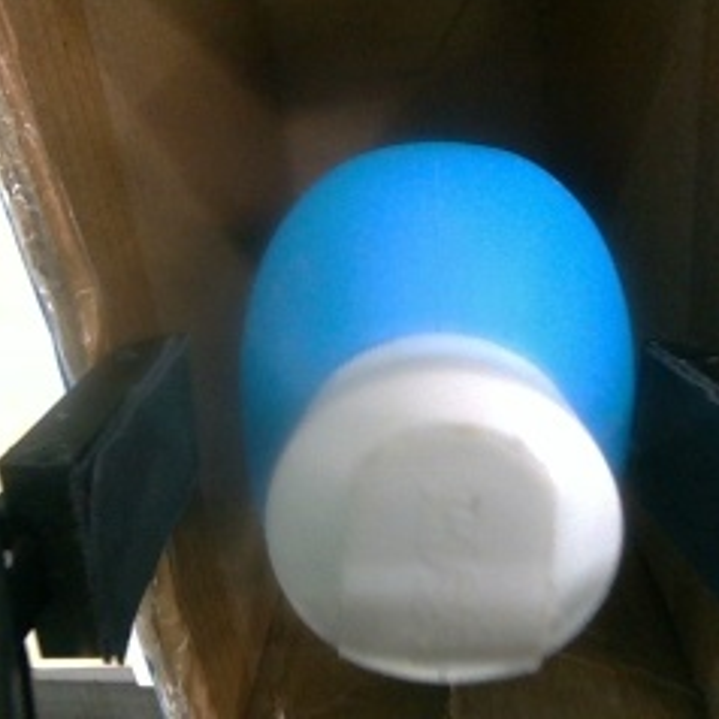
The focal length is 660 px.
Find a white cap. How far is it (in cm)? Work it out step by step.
Pixel: (448, 515)
Edge pixels: (323, 637), (560, 400)
Span in pixels = sqrt((560 - 323)**2 + (637 - 400)**2) = 335 px
Physical span ~ 3.1 cm
Depth = focal length * physical span / span in pixels = 660 * 3.1 / 335 = 6.1 cm
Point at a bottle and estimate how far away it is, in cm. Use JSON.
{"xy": [397, 478], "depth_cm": 5.8}
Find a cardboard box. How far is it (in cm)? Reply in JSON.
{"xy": [170, 107], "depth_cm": 12.7}
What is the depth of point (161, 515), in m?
0.082
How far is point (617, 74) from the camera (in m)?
0.141
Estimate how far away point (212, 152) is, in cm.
14.9
